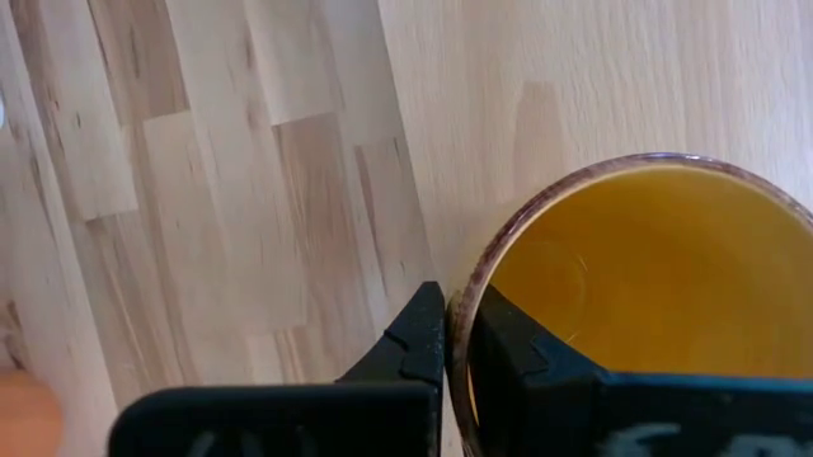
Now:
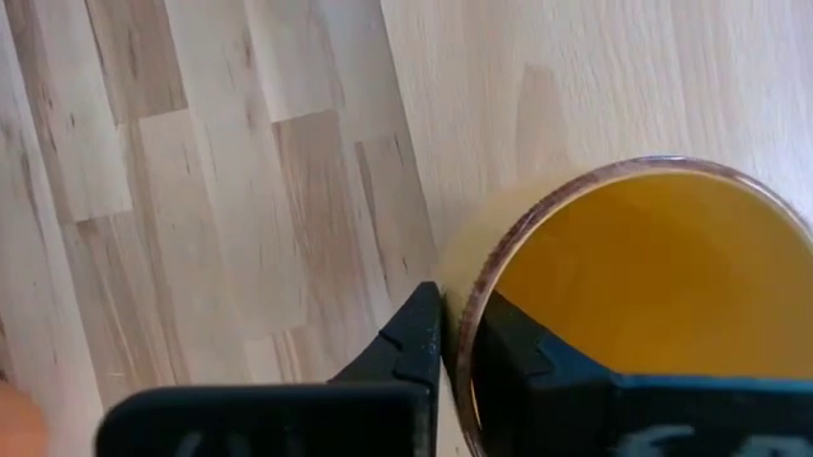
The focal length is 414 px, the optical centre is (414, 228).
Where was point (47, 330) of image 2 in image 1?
[60, 323]
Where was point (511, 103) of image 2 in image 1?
[509, 115]
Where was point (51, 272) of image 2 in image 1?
[62, 268]
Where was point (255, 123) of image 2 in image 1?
[257, 125]
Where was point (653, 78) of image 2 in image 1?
[655, 91]
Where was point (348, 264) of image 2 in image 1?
[348, 266]
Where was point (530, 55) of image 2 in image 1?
[530, 66]
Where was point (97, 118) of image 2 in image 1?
[101, 119]
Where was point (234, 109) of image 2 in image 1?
[235, 112]
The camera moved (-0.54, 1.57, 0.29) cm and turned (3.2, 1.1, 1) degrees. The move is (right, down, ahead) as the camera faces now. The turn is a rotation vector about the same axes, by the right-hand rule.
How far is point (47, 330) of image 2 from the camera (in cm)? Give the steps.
Match in image 1: (60, 323)
Lens distortion: small
Corrected for the turn = (60, 323) rotated by (-3.2, -1.1, -1) degrees = (42, 356)
Shift in y = 356 - 330 = 26 px
Pixels from centre = 356 - 228 = 128 px
Depth = (focal length * move down - pixels from centre * move ahead) / shift = (414 * 1.57 - 128 * 0.29) / 26 = (649.98 - 37.12) / 26 = 612.86 / 26 = 23.6 cm
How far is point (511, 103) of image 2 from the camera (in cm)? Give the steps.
Match in image 1: (509, 115)
Lens distortion: small
Corrected for the turn = (509, 115) rotated by (-3.2, -1.1, -1) degrees = (498, 138)
Shift in y = 138 - 103 = 35 px
Pixels from centre = 138 - 228 = -90 px
Depth = (focal length * move down - pixels from centre * move ahead) / shift = (414 * 1.57 - (-90) * 0.29) / 35 = (649.98 - (-26.1)) / 35 = 676.08 / 35 = 19.3 cm
